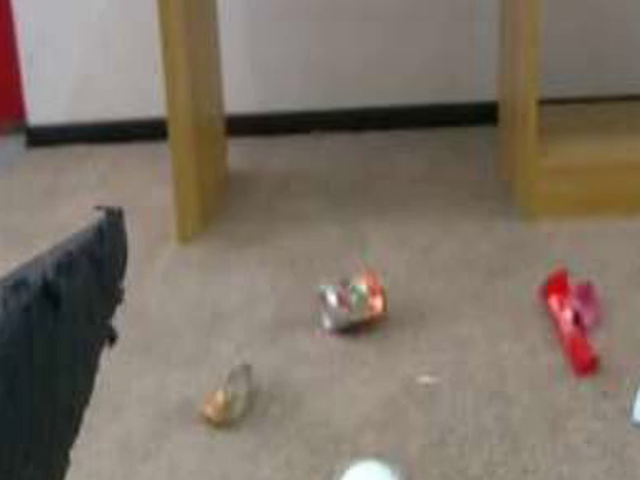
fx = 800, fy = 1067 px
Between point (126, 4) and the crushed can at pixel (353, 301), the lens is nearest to the crushed can at pixel (353, 301).
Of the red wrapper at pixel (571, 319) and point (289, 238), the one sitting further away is point (289, 238).
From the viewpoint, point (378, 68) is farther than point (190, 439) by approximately 106 cm.
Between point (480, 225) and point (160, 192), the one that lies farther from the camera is point (160, 192).
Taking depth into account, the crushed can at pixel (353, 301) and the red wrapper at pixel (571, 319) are 33 cm apart.
